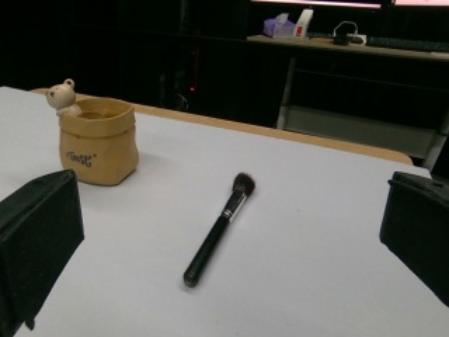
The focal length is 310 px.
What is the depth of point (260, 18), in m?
1.57
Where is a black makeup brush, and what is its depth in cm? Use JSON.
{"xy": [243, 186], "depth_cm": 31.1}
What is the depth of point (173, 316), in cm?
19.4
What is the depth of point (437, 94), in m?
1.37
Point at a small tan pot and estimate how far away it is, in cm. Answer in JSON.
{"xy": [97, 143], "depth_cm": 30.2}
